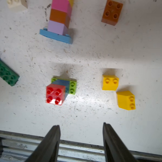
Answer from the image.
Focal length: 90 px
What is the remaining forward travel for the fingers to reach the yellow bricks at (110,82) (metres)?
Measured along the approach axis, the fingertips are short of the yellow bricks at (110,82) by 0.111 m.

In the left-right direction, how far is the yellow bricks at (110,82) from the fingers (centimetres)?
Laterally, the yellow bricks at (110,82) lies away from the gripper tips by 6.5 cm to the right.

